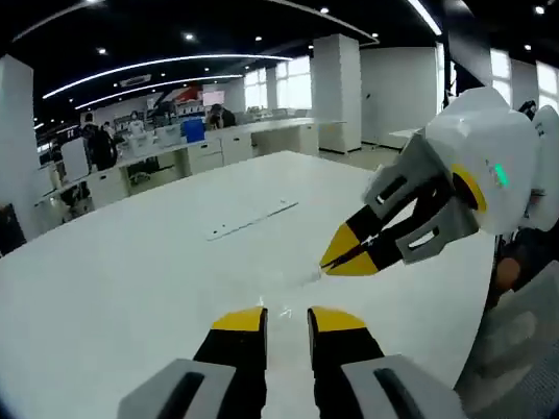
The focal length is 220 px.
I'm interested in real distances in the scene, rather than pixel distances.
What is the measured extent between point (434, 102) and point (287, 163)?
148.68 inches

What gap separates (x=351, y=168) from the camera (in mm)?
955

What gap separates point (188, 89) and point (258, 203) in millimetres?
5995

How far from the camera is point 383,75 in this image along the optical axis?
3530mm

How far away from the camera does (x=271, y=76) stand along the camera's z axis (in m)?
5.316

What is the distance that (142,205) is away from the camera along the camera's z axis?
2.556 feet

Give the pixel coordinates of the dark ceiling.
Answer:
(208, 7)

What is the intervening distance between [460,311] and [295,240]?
38.8cm

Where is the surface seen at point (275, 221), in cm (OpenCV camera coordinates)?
(-1.0, 3.2, 59.3)

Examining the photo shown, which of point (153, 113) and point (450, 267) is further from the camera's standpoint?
point (153, 113)

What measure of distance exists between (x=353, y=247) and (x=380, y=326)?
0.671 feet

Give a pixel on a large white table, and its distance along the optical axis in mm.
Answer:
[103, 278], 400 mm

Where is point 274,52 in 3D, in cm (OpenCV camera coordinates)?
(-14.7, -390.0, 449.7)

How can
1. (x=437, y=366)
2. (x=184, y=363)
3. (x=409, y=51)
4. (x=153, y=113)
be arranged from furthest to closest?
(x=153, y=113), (x=409, y=51), (x=437, y=366), (x=184, y=363)

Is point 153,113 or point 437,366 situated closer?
point 437,366

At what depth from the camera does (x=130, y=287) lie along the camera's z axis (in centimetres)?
38.5

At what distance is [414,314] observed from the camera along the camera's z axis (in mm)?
281

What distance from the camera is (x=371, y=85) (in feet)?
12.521

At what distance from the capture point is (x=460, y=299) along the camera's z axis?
274 mm
